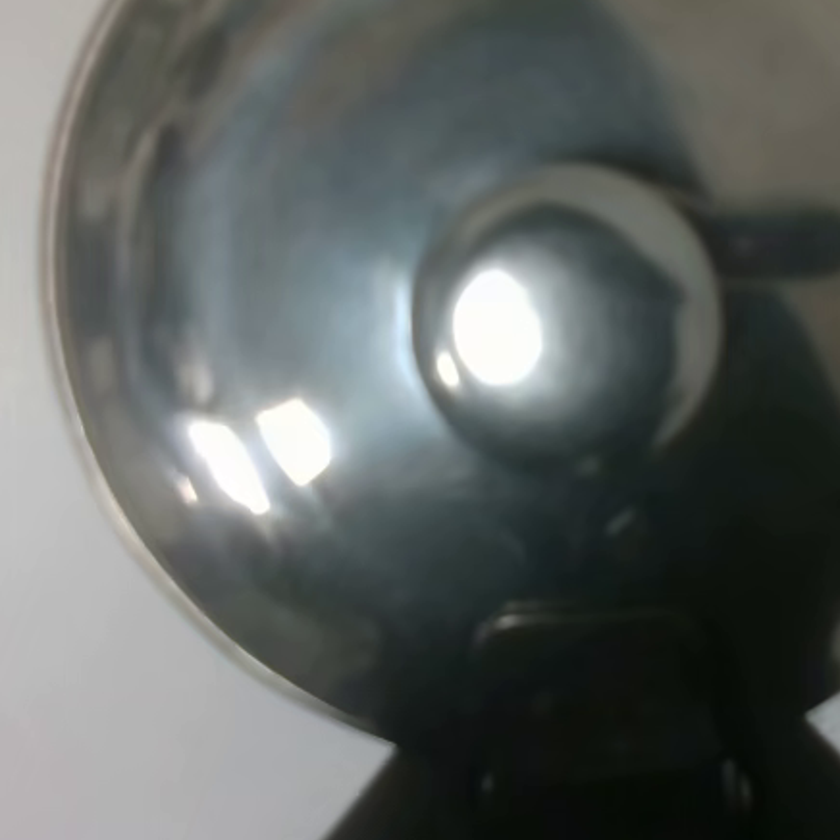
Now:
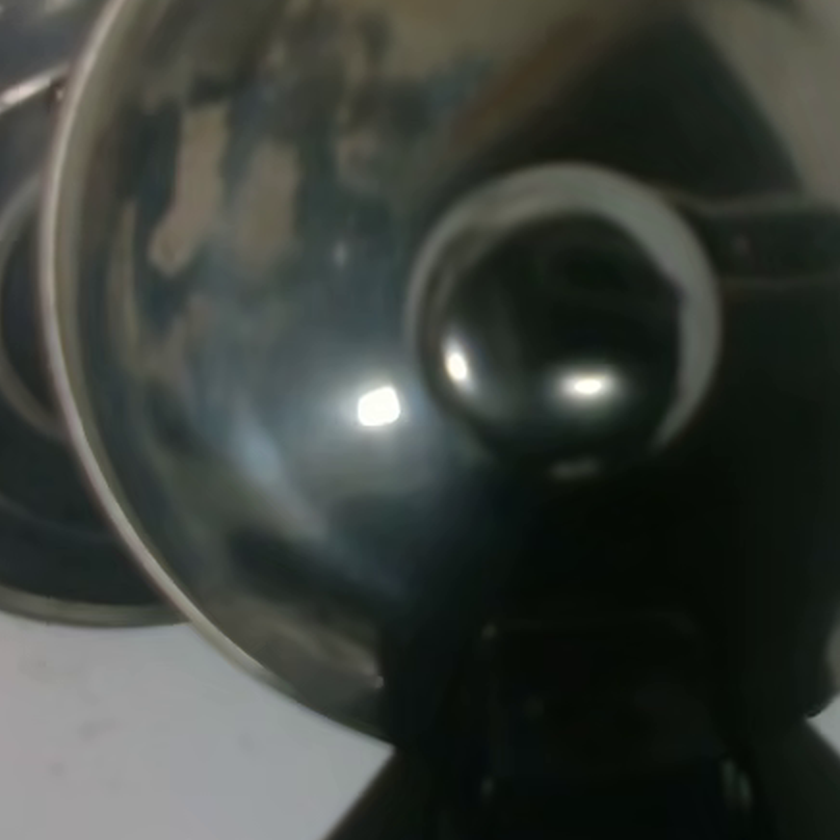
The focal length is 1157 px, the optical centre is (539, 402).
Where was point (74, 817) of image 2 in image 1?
out of view
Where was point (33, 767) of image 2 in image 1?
out of view
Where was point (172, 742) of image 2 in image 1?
out of view
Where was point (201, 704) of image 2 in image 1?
out of view
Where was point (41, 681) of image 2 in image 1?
out of view
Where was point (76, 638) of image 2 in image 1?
out of view
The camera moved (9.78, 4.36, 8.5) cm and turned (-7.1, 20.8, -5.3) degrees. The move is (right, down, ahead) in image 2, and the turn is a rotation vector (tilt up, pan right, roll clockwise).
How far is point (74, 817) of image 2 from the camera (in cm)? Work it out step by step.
Match in image 1: out of view, so can't triangulate
Depth by eye ~ 18.9 cm
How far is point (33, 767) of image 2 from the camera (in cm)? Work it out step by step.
Match in image 1: out of view, so can't triangulate
Depth by eye ~ 18.3 cm
